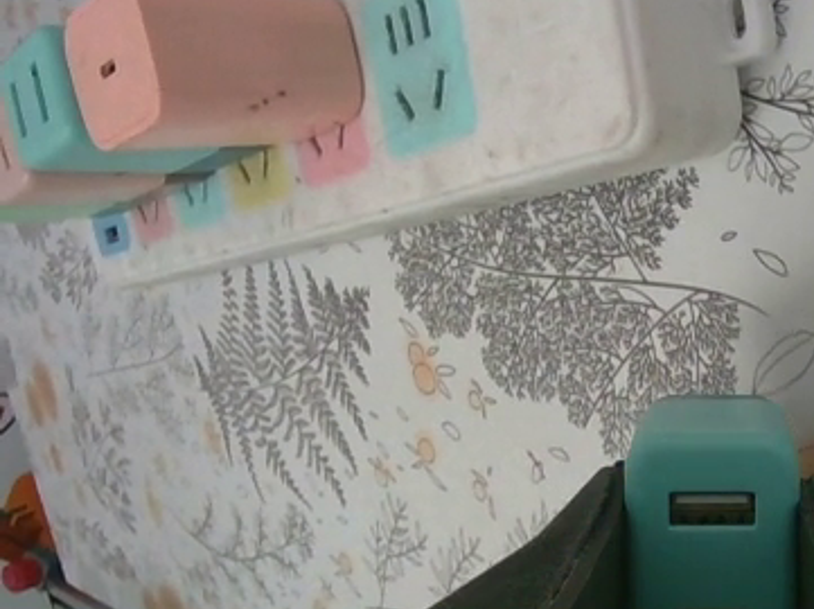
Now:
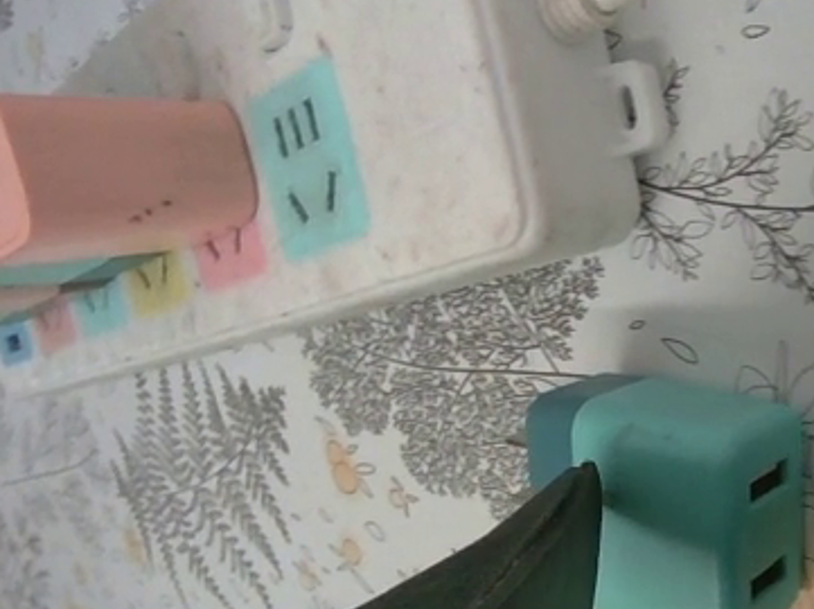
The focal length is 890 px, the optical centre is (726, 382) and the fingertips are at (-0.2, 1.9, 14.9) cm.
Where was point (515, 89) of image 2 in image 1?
out of view
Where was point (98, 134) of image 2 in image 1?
[222, 21]
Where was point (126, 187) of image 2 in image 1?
[246, 75]
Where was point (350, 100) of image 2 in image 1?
out of view
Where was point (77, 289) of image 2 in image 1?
[179, 182]
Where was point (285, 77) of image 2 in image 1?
out of view
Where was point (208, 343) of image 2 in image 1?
[304, 239]
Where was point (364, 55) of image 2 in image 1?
out of view
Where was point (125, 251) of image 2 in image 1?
[234, 142]
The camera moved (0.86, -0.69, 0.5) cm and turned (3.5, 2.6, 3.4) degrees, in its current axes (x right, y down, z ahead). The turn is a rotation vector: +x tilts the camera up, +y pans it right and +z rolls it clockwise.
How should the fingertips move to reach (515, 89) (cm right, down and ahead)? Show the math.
Match in image 1: out of view, so can't triangulate
Depth ≈ 14.1 cm
Right of the camera = (x − centre x) × depth ÷ focal length = (515 − 726) × 14.1 ÷ 890 = -3.3 cm
Down from the camera = (y − centre y) × depth ÷ focal length = (89 − 382) × 14.1 ÷ 890 = -4.6 cm
Offset = (right, down, depth) − fingertips = (-3.3, -4.6, 14.1) − (-0.2, 1.9, 14.9) = (-3.1, -6.5, -0.8) cm
Is that point where the fingertips would close? no
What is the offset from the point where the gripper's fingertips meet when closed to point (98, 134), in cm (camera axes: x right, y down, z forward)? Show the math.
Match in image 1: (222, 21)
Lens distortion: small
With the camera's turn undone = (222, 21) rotated by (-3.5, -2.6, -3.4) degrees = (160, 105)
Shift in x = 160 − 98 = 62 px
Pixels from centre = 160 − 726 = -566 px
Depth = (focal length × move right − pixels from centre × move ahead) ÷ shift = (890 × 0.86 − (-566) × 0.5) ÷ 62 = (765.4 − (-283)) ÷ 62 = 1048.4 ÷ 62 = 16.9 cm
Right of the camera ≈ -12.1 cm
Down from the camera ≈ -4.8 cm
Offset = (right, down, depth) − fingertips = (-12.1, -4.8, 16.9) − (-0.2, 1.9, 14.9) = (-11.9, -6.7, 2.0) cm
Is that point where the fingertips would close? no
